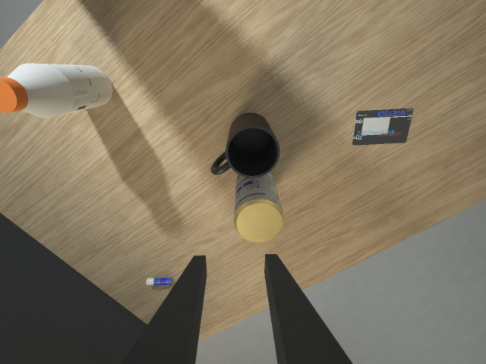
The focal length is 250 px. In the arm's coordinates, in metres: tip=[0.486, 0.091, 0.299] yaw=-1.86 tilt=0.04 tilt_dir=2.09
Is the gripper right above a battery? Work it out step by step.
Battery: pixel (159, 281)
Spot straight below the gripper: (239, 137)
Offset right in the picture ≈ -0.162 m
Offset up in the picture ≈ -0.297 m
Picture right, in the arm's axes = (cos(yaw), sin(yaw)) = (cos(-1.86), sin(-1.86)) = (-0.285, -0.958)
Picture up, in the arm's axes = (-sin(yaw), cos(yaw)) = (0.958, -0.285)
Move = offset right × picture right + offset up × picture up = -0.162 × (-0.285, -0.958) + (-0.297) × (0.958, -0.285) = (-0.238, 0.240) m
Goal = tip + move = (0.486, 0.091) + (-0.238, 0.240) = (0.248, 0.331) m
Length of the move = √((-0.238)² + 0.240²) = 0.338 m
Lined up (within 0.02 m)? 0.338 ≥ 0.02, so no
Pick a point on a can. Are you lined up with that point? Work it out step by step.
Can: pixel (257, 208)
Spot straight below the gripper: (239, 137)
Offset right in the picture ≈ 0.023 m
Offset up in the picture ≈ -0.061 m
Picture right, in the arm's axes = (cos(yaw), sin(yaw)) = (cos(-1.86), sin(-1.86)) = (-0.285, -0.958)
Picture up, in the arm's axes = (-sin(yaw), cos(yaw)) = (0.958, -0.285)
Move = offset right × picture right + offset up × picture up = 0.023 × (-0.285, -0.958) + (-0.061) × (0.958, -0.285) = (-0.065, -0.005) m
Goal = tip + move = (0.486, 0.091) + (-0.065, -0.005) = (0.421, 0.086) m
Length of the move = √((-0.065)² + (-0.005)²) = 0.065 m
Lined up (within 0.02 m)? 0.065 ≥ 0.02, so no
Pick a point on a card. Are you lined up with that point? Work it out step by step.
Card: pixel (382, 127)
Spot straight below the gripper: (239, 137)
Offset right in the picture ≈ 0.223 m
Offset up in the picture ≈ 0.016 m
Picture right, in the arm's axes = (cos(yaw), sin(yaw)) = (cos(-1.86), sin(-1.86)) = (-0.285, -0.958)
Picture up, in the arm's axes = (-sin(yaw), cos(yaw)) = (0.958, -0.285)
Move = offset right × picture right + offset up × picture up = 0.223 × (-0.285, -0.958) + 0.016 × (0.958, -0.285) = (-0.048, -0.218) m
Goal = tip + move = (0.486, 0.091) + (-0.048, -0.218) = (0.438, -0.127) m
Length of the move = √((-0.048)² + (-0.218)²) = 0.223 m
Lined up (within 0.02 m)? 0.223 ≥ 0.02, so no
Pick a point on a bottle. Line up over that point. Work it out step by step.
Bottle: pixel (54, 89)
Spot straight below the gripper: (239, 137)
Offset right in the picture ≈ -0.190 m
Offset up in the picture ≈ 0.076 m
Picture right, in the arm's axes = (cos(yaw), sin(yaw)) = (cos(-1.86), sin(-1.86)) = (-0.285, -0.958)
Picture up, in the arm's axes = (-sin(yaw), cos(yaw)) = (0.958, -0.285)
Move = offset right × picture right + offset up × picture up = -0.190 × (-0.285, -0.958) + 0.076 × (0.958, -0.285) = (0.127, 0.160) m
Goal = tip + move = (0.486, 0.091) + (0.127, 0.160) = (0.613, 0.251) m
Length of the move = √(0.127² + 0.160²) = 0.204 m
Lined up to begin with (within 0.02 m)? 0.204 ≥ 0.02, so no
